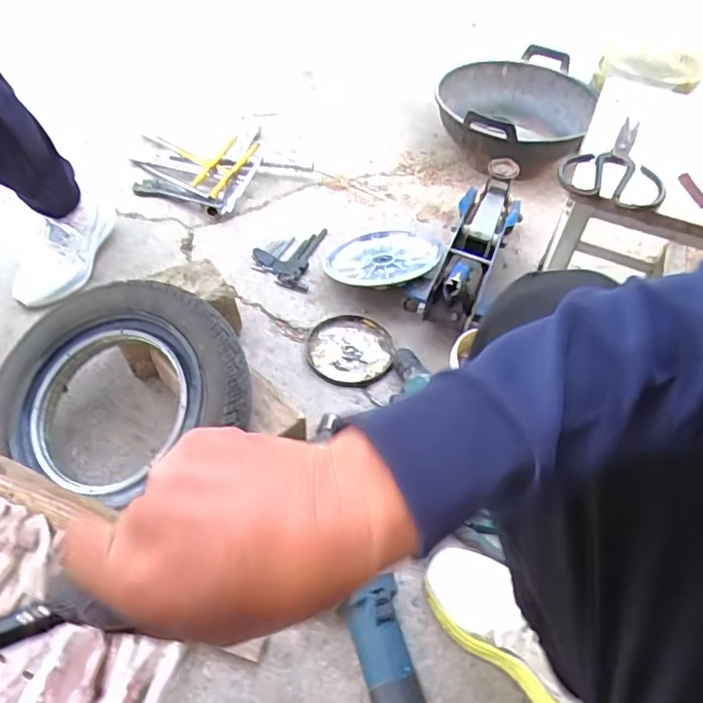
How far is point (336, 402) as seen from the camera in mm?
888

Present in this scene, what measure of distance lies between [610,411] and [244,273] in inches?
34.07

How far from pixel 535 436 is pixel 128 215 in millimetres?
1073

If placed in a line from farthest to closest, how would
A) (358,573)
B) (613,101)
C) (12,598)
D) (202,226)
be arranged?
(202,226)
(613,101)
(12,598)
(358,573)

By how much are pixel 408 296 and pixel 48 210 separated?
599 millimetres

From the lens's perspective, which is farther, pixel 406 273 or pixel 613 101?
pixel 406 273

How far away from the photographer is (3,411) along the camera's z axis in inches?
29.53

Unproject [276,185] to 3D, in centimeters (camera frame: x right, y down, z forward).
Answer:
(-16.0, -35.4, 121.6)

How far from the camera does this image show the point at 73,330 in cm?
75.5

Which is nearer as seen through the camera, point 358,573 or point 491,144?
point 358,573

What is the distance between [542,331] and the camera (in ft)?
0.96

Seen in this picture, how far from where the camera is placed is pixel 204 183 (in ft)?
3.83

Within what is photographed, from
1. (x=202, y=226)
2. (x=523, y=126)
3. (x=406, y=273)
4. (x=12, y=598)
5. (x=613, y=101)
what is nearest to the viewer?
(x=12, y=598)

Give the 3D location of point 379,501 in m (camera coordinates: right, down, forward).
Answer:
(0.011, 0.060, 0.227)

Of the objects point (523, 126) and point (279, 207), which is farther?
point (523, 126)

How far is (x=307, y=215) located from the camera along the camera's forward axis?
112.7 cm

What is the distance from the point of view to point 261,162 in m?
1.18

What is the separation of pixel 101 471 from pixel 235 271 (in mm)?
422

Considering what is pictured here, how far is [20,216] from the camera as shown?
1083 mm

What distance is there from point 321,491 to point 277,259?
880mm

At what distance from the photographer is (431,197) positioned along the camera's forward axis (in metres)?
1.20

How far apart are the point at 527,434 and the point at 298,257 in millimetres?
847

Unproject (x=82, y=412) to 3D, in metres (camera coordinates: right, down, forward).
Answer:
(-0.397, 0.090, 0.842)
